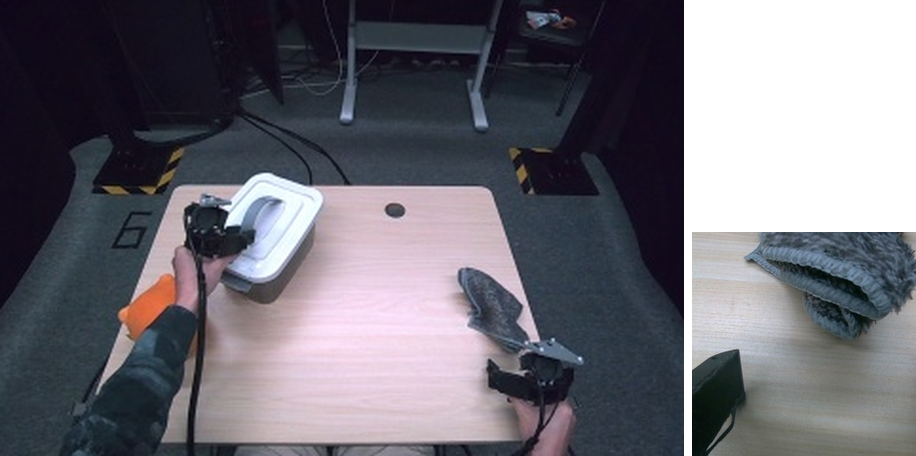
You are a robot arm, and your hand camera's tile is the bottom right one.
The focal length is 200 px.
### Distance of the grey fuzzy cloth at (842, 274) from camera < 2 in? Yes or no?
No.

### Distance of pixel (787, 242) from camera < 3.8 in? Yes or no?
Yes.

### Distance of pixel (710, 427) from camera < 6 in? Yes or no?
Yes.

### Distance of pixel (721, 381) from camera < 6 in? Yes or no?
Yes.

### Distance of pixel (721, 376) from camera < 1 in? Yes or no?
No.

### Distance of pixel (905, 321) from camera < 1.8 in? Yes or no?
No.

